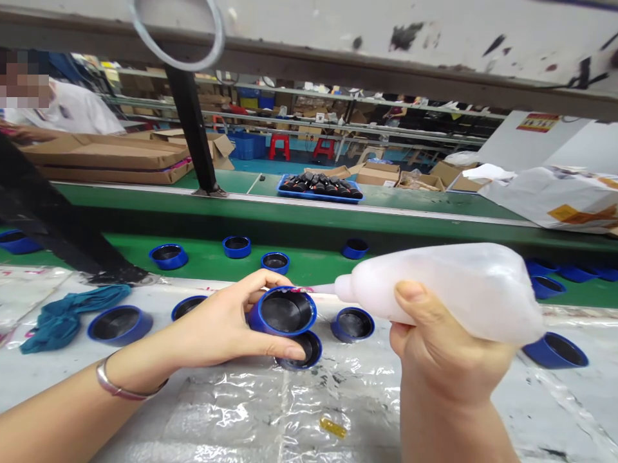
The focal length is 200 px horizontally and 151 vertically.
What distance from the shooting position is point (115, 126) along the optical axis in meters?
0.983

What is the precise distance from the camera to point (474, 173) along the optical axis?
107.9 centimetres

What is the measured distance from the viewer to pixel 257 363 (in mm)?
271

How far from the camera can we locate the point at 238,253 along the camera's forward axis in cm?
44.4

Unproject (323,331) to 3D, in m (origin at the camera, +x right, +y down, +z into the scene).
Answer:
(0.022, 0.215, 0.325)

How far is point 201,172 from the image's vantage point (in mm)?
588

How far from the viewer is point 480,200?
100.2 centimetres

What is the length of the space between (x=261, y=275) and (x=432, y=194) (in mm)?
1058

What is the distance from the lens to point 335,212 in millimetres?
664

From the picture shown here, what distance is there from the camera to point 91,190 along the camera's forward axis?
2.082ft

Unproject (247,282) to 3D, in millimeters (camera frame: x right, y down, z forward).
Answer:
(-61, 67, 196)

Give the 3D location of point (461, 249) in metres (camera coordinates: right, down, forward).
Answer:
(0.083, 0.013, 0.114)

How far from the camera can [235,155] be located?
3258 mm
